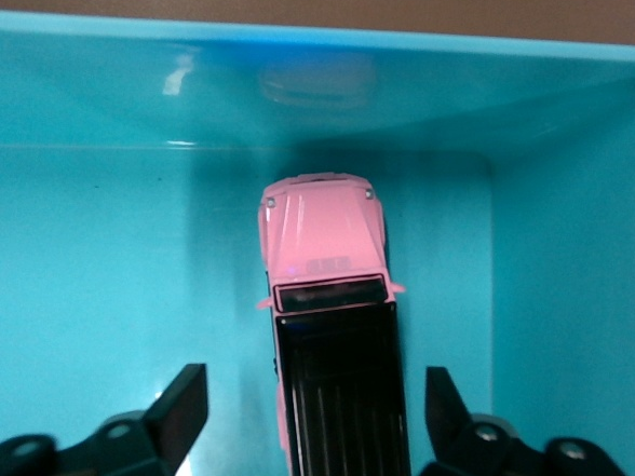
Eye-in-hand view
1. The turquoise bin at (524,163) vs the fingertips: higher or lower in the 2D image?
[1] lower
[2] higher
2
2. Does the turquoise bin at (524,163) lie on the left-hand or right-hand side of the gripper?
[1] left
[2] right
2
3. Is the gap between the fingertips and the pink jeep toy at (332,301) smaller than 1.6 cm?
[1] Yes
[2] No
2
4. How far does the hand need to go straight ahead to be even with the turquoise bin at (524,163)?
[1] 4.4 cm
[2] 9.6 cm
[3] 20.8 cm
1
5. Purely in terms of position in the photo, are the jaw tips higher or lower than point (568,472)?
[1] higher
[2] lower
1
